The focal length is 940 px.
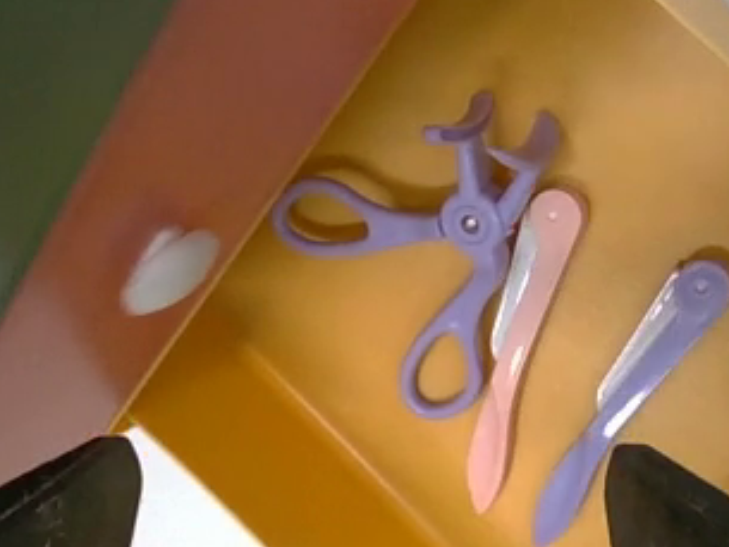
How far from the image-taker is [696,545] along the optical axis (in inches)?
4.05

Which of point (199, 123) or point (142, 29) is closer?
point (142, 29)

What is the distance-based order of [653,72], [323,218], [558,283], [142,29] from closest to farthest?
[142,29] < [653,72] < [558,283] < [323,218]

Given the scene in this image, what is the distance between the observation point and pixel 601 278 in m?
0.256

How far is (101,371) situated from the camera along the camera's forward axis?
8.30 inches

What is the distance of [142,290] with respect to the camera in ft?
0.590

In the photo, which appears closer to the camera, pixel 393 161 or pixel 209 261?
pixel 209 261

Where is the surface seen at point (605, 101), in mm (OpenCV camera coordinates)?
(62, -44, 243)

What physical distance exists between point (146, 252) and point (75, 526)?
0.216ft

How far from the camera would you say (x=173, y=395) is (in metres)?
0.281

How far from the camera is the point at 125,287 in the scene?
7.11 inches

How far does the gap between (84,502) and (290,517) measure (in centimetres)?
15.3

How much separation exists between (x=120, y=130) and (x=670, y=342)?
0.545ft

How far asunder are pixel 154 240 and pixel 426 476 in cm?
15.3

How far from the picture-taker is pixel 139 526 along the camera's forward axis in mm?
374

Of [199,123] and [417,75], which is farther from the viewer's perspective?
[417,75]

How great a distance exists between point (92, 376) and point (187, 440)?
0.070 m

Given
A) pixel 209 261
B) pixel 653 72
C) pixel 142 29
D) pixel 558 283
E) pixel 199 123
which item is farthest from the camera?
pixel 558 283

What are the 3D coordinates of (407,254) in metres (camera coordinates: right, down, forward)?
(0.013, -0.005, 0.281)

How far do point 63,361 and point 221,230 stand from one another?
41 millimetres

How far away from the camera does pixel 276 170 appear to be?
7.82 inches

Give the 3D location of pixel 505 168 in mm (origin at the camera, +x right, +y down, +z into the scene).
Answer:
(37, -28, 249)

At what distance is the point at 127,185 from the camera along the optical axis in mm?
152
